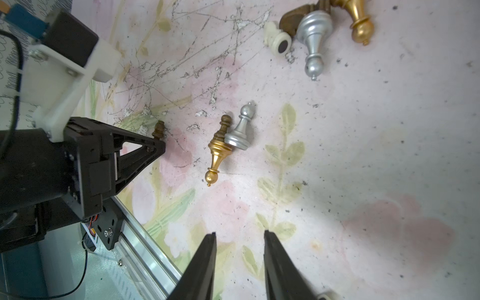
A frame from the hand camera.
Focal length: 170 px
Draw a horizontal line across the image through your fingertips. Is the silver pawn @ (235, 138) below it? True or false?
False.

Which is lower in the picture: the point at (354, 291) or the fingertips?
The point at (354, 291).

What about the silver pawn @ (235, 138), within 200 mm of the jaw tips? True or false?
True.

